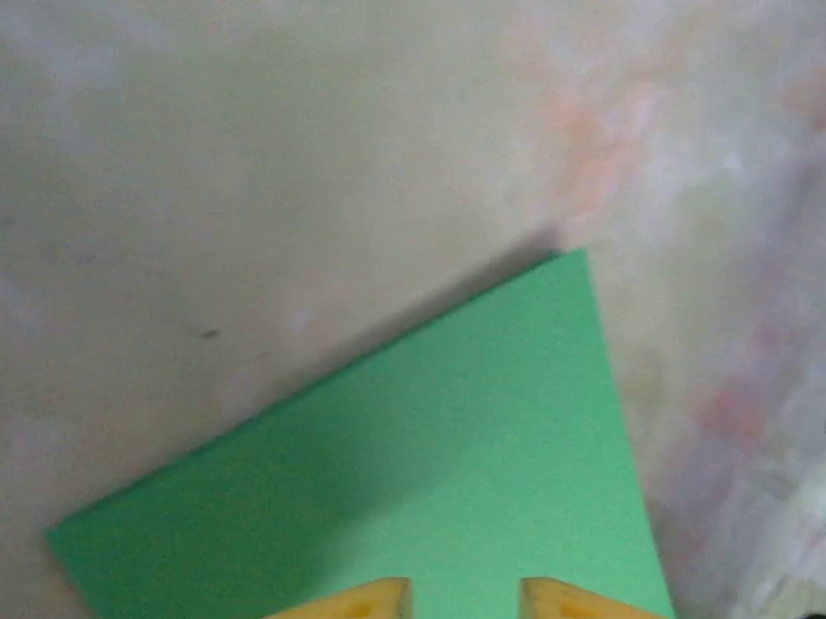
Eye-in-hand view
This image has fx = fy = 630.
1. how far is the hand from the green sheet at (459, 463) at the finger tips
2.7 cm
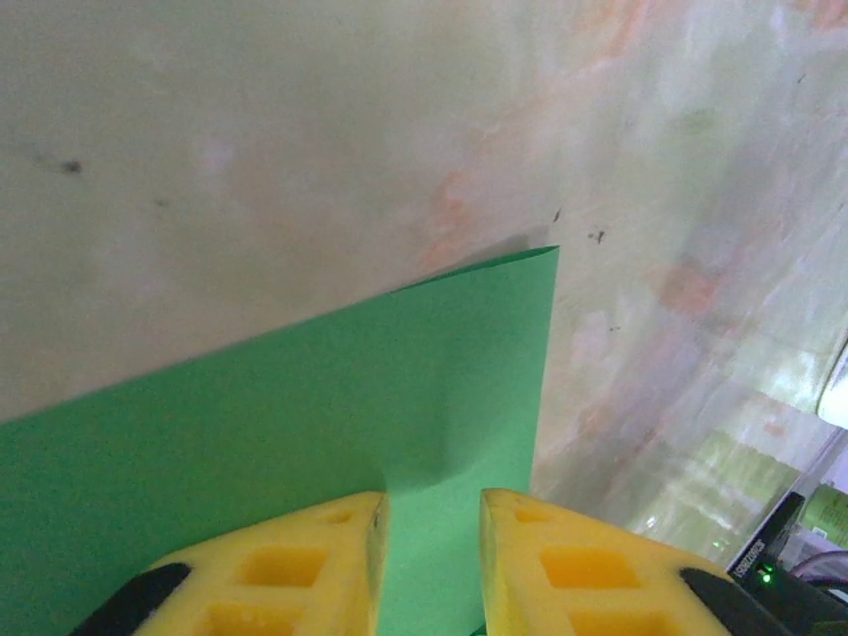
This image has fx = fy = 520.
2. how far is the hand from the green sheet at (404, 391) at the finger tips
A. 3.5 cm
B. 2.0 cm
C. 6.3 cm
B
